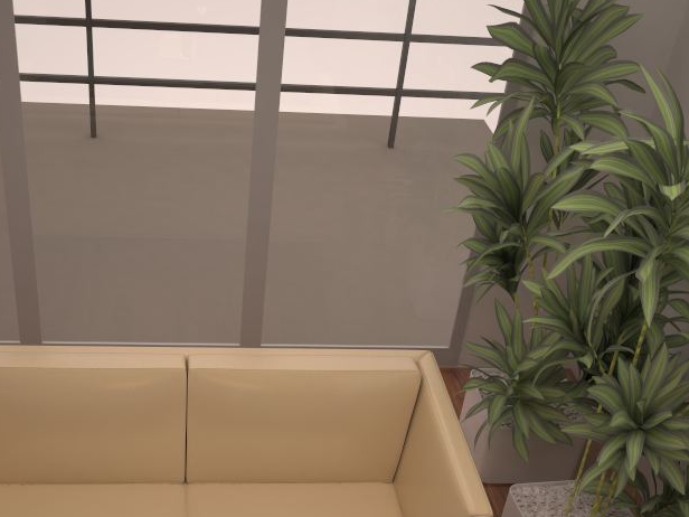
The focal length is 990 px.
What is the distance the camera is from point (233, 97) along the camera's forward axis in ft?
13.4

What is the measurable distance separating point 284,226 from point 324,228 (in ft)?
0.59

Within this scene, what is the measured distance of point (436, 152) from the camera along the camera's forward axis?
14.2ft

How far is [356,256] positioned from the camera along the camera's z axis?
178 inches

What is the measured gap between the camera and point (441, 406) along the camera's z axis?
129 inches

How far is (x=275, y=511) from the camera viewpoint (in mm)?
3284

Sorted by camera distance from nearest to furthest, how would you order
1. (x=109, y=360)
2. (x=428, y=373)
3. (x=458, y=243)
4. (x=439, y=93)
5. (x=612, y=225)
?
(x=612, y=225) → (x=109, y=360) → (x=428, y=373) → (x=439, y=93) → (x=458, y=243)

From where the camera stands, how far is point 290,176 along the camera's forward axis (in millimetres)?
4281

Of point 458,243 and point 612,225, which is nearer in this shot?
point 612,225

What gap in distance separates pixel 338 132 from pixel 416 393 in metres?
1.30

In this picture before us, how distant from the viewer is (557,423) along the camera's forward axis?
13.6 ft

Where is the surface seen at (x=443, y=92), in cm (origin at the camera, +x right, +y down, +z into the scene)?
(40, -66, 421)

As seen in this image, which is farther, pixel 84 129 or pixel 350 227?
pixel 350 227

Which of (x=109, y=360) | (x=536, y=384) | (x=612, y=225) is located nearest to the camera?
(x=612, y=225)

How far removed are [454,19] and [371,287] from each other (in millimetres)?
1212

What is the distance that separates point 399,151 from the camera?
430 centimetres

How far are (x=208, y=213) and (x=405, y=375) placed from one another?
1.35 metres

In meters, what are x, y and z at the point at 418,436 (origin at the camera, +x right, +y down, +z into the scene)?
(0.26, 0.61, 3.35)

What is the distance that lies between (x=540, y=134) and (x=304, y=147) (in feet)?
3.29

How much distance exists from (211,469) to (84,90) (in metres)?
1.61

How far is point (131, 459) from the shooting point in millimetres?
3290

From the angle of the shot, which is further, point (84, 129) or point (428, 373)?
point (84, 129)

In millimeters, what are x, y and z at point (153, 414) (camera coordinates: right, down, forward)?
(-640, 518, 3254)
